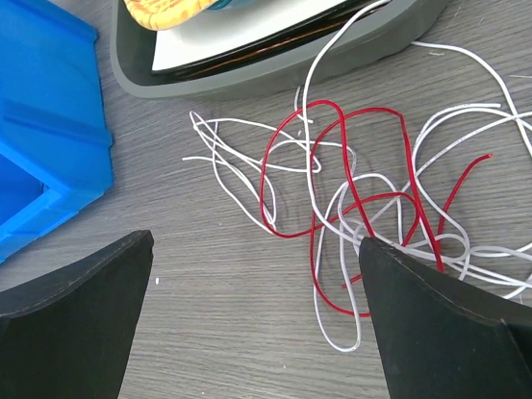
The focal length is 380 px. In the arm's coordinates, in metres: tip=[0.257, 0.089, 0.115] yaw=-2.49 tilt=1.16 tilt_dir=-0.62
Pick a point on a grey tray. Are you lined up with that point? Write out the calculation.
Grey tray: at (382, 34)
Going straight down, the gripper lands at: (349, 255)
Error right in the picture ≈ 0.045 m
Error up in the picture ≈ 0.100 m
Picture right, in the arm's axes = (cos(yaw), sin(yaw)) = (cos(-2.49), sin(-2.49)) = (-0.795, -0.606)
Picture up, in the arm's axes = (-sin(yaw), cos(yaw)) = (0.606, -0.795)
Move = error right × picture right + error up × picture up = 0.045 × (-0.795, -0.606) + 0.100 × (0.606, -0.795) = (0.025, -0.107) m
Goal = tip + move = (0.257, 0.089) + (0.025, -0.107) = (0.282, -0.018) m
Distance to move = √(0.025² + (-0.107)²) = 0.110 m
Lined up (within 0.02 m)? 0.110 ≥ 0.02, so no
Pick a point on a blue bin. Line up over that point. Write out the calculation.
Blue bin: at (32, 139)
Going straight down, the gripper lands at: (349, 255)
Error right in the picture ≈ -0.230 m
Error up in the picture ≈ 0.095 m
Picture right, in the arm's axes = (cos(yaw), sin(yaw)) = (cos(-2.49), sin(-2.49)) = (-0.795, -0.606)
Picture up, in the arm's axes = (-sin(yaw), cos(yaw)) = (0.606, -0.795)
Move = error right × picture right + error up × picture up = -0.230 × (-0.795, -0.606) + 0.095 × (0.606, -0.795) = (0.240, 0.064) m
Goal = tip + move = (0.257, 0.089) + (0.240, 0.064) = (0.497, 0.153) m
Distance to move = √(0.240² + 0.064²) = 0.248 m
Lined up already (within 0.02 m)? 0.248 ≥ 0.02, so no
